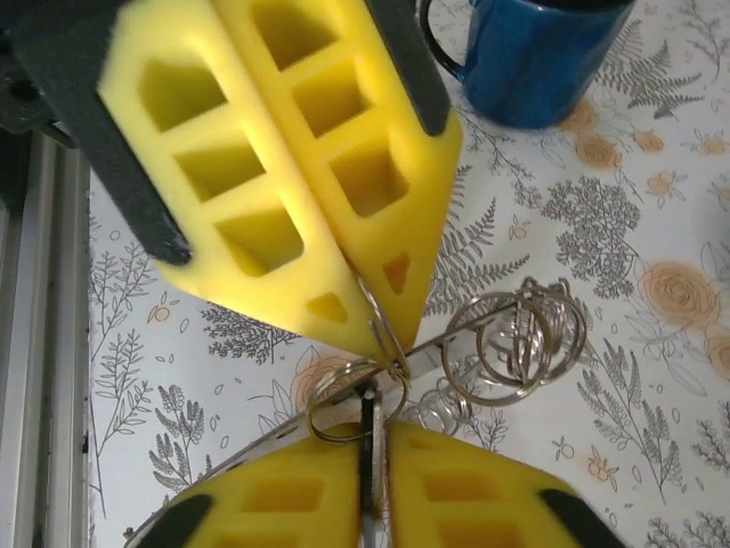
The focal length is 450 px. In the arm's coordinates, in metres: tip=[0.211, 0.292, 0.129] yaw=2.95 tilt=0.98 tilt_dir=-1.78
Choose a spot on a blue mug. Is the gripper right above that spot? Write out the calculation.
Blue mug: pixel (536, 51)
Going straight down, the gripper lands at: (373, 443)
Error right in the image ≈ 0.096 m
Error up in the image ≈ 0.214 m
Image right, in the arm's axes = (cos(yaw), sin(yaw)) = (cos(2.95), sin(2.95)) = (-0.982, 0.190)
Image up, in the arm's axes = (-sin(yaw), cos(yaw)) = (-0.190, -0.982)
Move = error right · image right + error up · image up = 0.096 · (-0.982, 0.190) + 0.214 · (-0.190, -0.982) = (-0.135, -0.192) m
Target = tip + move = (0.211, 0.292) + (-0.135, -0.192) = (0.076, 0.100) m
Distance to move = √((-0.135)² + (-0.192)²) = 0.235 m
Lined up (within 0.02 m)? 0.235 ≥ 0.02, so no
